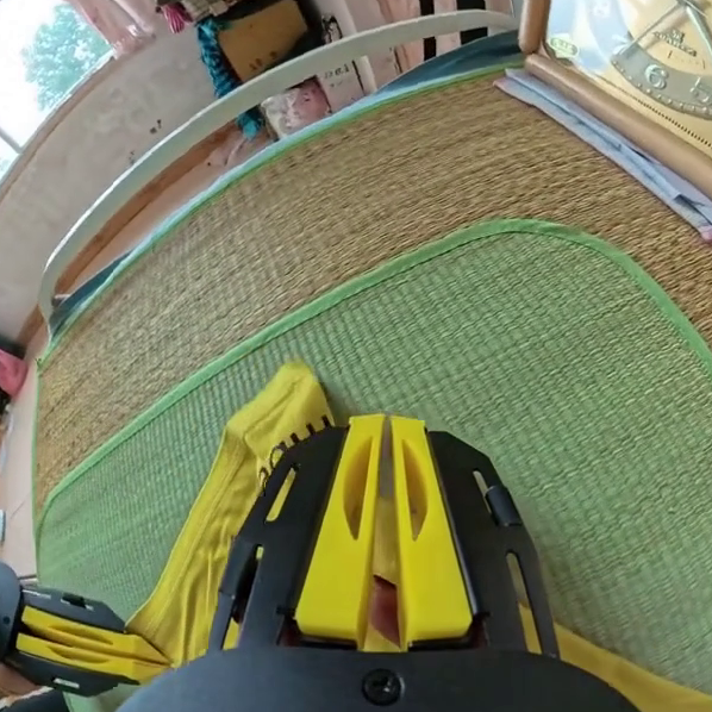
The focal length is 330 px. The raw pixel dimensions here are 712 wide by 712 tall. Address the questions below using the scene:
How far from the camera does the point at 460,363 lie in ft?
0.587

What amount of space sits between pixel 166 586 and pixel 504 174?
0.400 meters

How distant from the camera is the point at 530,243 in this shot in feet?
0.651

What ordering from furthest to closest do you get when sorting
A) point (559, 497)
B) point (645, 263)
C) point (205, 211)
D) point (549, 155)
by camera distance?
1. point (205, 211)
2. point (549, 155)
3. point (645, 263)
4. point (559, 497)

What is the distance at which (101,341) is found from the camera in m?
0.350

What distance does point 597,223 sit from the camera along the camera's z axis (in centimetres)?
18.9

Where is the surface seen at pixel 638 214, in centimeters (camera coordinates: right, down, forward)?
(19.6, -11.4, 18.0)

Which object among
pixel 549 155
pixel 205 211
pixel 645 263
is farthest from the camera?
pixel 205 211

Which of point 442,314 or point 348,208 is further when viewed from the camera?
point 348,208

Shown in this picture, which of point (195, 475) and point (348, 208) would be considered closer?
point (195, 475)

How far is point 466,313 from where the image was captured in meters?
0.191

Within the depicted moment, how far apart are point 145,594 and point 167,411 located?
5.83 inches

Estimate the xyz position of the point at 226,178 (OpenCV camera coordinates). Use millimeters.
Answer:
(-164, -232, 390)

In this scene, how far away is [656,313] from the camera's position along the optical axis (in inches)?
5.82

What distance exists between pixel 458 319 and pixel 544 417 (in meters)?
0.074

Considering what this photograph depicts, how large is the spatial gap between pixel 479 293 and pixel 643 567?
175mm

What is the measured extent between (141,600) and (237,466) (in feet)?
0.488

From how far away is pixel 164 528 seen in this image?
0.202 metres

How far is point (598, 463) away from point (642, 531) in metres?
0.042

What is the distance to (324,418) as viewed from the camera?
0.189 m

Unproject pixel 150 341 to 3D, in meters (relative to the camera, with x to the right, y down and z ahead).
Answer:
(-0.204, -0.023, 0.303)

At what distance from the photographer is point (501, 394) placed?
0.534 ft

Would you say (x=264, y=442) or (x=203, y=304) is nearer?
(x=264, y=442)
